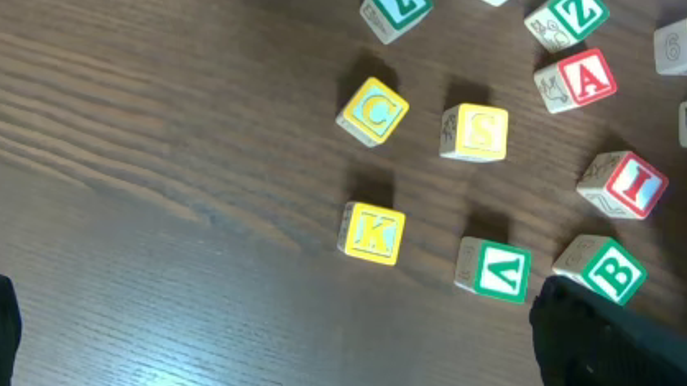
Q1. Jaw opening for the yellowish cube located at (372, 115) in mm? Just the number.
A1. 31

